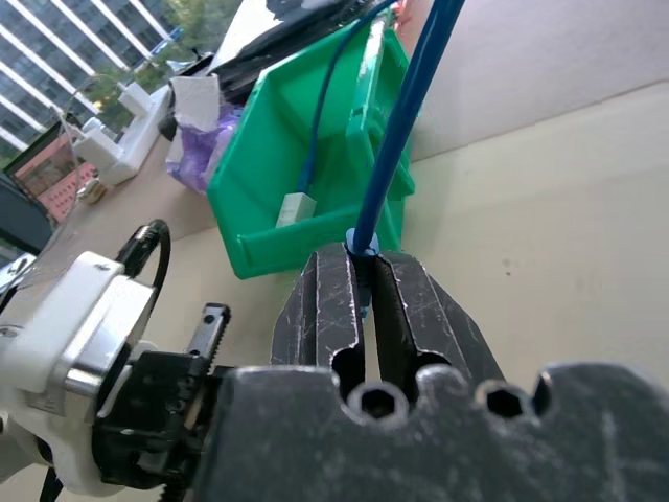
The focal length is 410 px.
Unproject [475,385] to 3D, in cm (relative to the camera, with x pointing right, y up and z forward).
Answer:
(2.2, -2.0, 6.1)

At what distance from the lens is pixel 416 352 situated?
6.4cm

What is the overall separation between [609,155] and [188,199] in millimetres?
415

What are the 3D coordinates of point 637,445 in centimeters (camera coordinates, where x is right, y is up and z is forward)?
(3.3, -2.1, 4.4)

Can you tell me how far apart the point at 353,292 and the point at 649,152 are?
0.671 ft

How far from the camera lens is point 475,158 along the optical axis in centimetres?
26.1

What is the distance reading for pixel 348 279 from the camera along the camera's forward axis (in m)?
0.08

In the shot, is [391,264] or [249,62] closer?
[391,264]

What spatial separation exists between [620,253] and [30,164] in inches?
48.84

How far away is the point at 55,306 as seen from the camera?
14.1cm

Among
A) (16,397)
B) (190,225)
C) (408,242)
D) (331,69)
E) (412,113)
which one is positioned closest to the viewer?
(412,113)

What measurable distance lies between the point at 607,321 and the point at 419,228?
4.45 inches

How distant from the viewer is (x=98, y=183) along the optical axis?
0.69 metres

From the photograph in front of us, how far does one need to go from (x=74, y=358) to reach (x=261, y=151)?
22.2 centimetres

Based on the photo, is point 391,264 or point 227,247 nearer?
point 391,264

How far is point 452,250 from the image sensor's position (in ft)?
0.76

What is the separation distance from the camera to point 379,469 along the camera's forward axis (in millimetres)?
43

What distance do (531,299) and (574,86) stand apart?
144mm

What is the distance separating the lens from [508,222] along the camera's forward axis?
0.728ft

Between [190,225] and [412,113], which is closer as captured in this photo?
[412,113]

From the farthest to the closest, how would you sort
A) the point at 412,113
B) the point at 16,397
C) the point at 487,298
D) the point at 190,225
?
the point at 190,225, the point at 487,298, the point at 16,397, the point at 412,113

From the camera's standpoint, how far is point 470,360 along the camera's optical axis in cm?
6.4

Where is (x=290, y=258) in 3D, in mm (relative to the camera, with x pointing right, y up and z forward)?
(-26, -7, 270)
